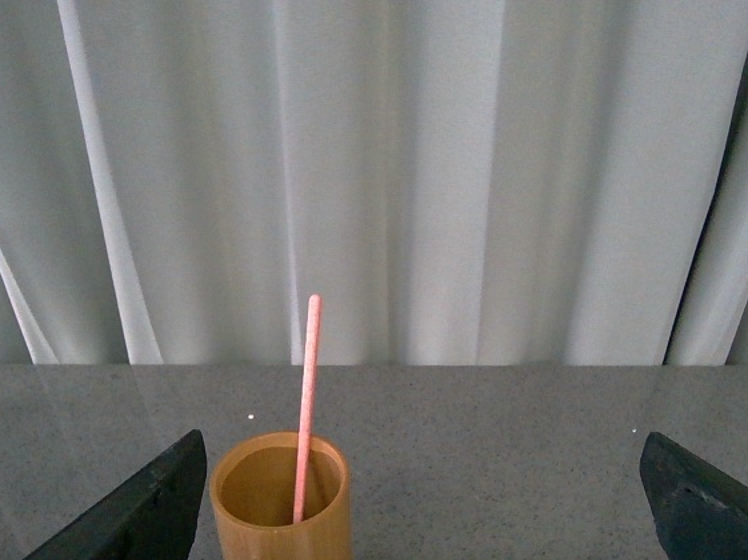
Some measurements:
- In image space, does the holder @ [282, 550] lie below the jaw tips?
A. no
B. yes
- B. yes
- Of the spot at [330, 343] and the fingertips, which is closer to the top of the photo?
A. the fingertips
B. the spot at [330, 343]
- B. the spot at [330, 343]
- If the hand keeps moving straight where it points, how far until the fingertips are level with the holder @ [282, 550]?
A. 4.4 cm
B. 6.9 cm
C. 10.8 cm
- C. 10.8 cm
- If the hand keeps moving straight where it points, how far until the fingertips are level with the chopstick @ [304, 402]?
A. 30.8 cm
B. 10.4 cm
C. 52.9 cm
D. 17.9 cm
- D. 17.9 cm
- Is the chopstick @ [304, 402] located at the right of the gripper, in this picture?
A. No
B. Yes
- A. No
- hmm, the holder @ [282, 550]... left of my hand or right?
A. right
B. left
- B. left
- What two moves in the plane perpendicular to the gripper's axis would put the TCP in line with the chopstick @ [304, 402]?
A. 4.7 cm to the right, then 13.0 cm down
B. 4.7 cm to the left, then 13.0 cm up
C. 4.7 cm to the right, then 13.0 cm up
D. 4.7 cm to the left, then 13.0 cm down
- D. 4.7 cm to the left, then 13.0 cm down
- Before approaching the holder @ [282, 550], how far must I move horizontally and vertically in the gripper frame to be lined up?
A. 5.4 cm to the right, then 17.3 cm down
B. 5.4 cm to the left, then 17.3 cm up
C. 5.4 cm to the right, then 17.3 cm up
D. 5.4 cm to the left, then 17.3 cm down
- D. 5.4 cm to the left, then 17.3 cm down
